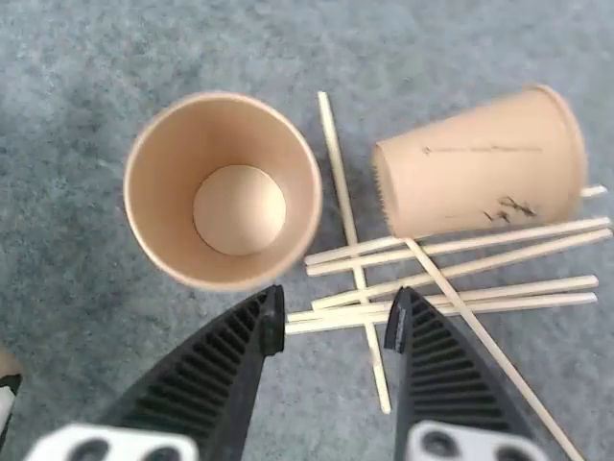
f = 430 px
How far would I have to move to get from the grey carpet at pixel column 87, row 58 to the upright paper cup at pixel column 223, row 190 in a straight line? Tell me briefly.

roughly 106mm

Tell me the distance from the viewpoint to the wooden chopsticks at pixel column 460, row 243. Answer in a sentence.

The depth is 262mm.

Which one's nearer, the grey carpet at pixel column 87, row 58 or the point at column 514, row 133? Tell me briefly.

Looks like the point at column 514, row 133.

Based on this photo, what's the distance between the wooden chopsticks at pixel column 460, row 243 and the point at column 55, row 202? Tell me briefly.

234mm

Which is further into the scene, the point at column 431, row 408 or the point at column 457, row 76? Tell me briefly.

Looks like the point at column 457, row 76.

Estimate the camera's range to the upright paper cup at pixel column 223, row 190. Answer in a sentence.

The camera is 249mm from the upright paper cup at pixel column 223, row 190.

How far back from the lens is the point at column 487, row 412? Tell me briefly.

87mm or so.

